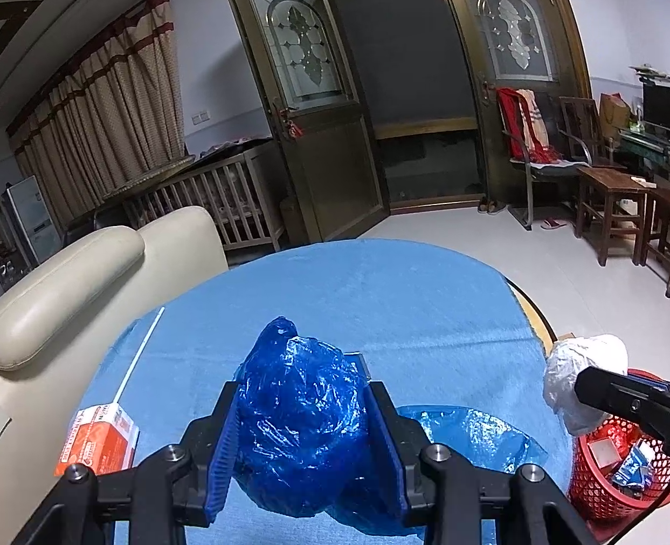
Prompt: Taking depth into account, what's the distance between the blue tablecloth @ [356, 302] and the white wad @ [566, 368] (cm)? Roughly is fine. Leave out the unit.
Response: 46

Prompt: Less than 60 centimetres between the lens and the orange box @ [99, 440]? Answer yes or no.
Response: yes

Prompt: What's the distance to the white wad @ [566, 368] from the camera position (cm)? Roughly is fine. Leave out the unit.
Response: 14

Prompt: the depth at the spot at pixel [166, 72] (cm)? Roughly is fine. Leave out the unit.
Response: 224

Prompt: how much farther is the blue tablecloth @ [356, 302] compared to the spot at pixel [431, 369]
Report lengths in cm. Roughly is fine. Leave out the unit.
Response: 18

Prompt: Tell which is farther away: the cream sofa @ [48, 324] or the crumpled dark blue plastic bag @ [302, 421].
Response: cream sofa

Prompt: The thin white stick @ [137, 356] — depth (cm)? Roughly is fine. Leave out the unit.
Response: 58

